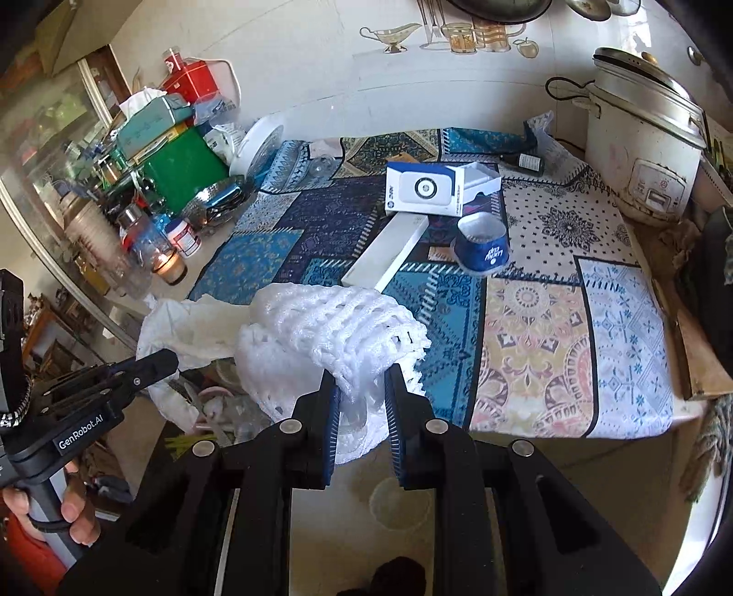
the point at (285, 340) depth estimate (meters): 0.112
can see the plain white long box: True
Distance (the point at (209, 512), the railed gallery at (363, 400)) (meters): Railed gallery not visible
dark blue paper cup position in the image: (484, 248)
